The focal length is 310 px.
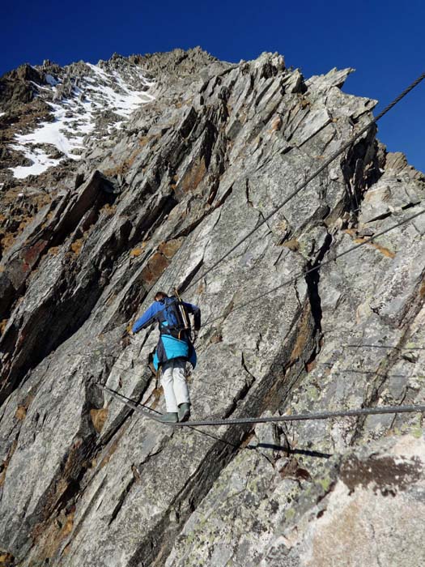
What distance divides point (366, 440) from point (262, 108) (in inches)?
721

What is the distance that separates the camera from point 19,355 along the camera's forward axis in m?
13.8

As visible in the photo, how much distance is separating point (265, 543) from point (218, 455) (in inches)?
92.0

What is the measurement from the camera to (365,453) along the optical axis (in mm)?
3137

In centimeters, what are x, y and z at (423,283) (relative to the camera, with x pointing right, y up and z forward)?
(709, 1, 1052)

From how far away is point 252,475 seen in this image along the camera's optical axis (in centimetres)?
862

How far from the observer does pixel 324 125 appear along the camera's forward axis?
1623 centimetres

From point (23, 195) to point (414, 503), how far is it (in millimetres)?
30282

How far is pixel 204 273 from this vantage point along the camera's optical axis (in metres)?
13.5

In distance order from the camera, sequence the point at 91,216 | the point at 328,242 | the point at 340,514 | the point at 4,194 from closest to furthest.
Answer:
the point at 340,514
the point at 328,242
the point at 91,216
the point at 4,194

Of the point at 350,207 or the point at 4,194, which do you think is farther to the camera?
the point at 4,194

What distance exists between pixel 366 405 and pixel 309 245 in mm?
6248

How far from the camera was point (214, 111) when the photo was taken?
2044 centimetres

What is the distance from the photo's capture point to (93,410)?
11281 mm

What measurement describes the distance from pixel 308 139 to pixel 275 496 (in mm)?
15581

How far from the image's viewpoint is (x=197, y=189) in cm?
1777

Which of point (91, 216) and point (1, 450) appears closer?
point (1, 450)

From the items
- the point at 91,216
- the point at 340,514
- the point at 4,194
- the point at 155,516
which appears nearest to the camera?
the point at 340,514

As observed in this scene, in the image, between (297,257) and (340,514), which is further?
(297,257)

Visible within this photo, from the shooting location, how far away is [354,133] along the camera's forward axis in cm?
1592

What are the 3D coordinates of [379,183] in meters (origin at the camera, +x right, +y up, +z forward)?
(8.27, 4.96, 15.55)

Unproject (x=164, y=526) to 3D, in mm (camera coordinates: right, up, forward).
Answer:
(-1278, -6509, 8391)

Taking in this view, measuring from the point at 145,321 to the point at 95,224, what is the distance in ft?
32.3
